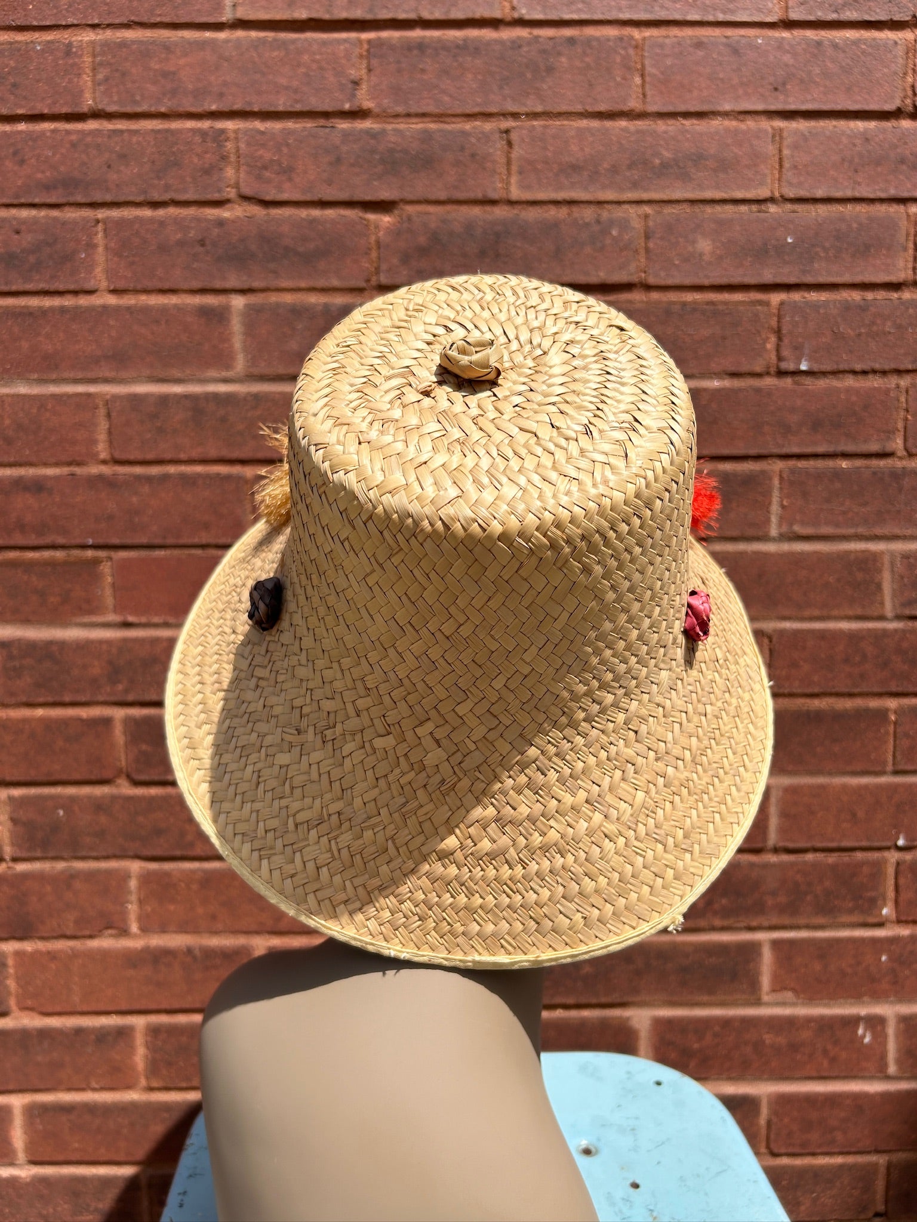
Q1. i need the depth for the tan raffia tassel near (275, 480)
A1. The camera is 92.2 centimeters from the tan raffia tassel near (275, 480).

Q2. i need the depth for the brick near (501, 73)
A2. The camera is 108.9 centimeters from the brick near (501, 73).

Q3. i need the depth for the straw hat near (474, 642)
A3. The camera is 78.6 centimeters from the straw hat near (474, 642).

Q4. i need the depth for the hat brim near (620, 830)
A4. The camera is 82.1 centimeters from the hat brim near (620, 830).

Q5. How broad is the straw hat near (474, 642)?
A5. 29.3 centimeters

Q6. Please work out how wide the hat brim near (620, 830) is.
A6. Around 30.3 centimeters, I'd say.

